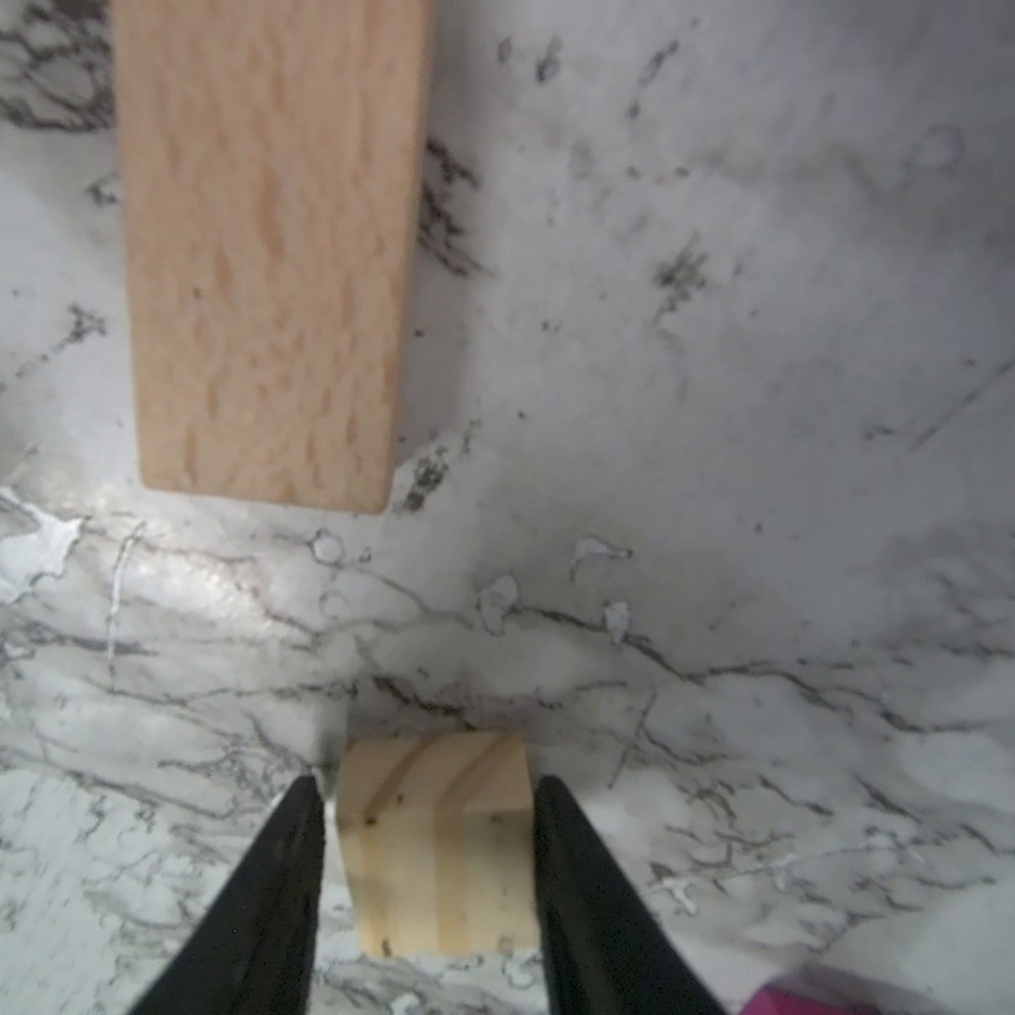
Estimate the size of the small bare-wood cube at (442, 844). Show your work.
Physical size ≈ 2.8 cm
Edges: (342, 849), (532, 840)
Size in the image = sqrt((532 - 342)^2 + (849 - 840)^2) = 190 px
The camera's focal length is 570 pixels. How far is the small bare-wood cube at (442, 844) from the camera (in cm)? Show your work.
Depth = focal length * physical size / size in the image = 570 * 2.8 / 190 = 8.4 cm
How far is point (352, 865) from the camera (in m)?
0.09
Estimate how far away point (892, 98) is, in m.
0.07
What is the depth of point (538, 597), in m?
0.09
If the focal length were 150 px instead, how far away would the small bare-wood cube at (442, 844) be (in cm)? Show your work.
Depth = focal length * physical size / size in the image = 150 * 2.8 / 190 = 2.2 cm
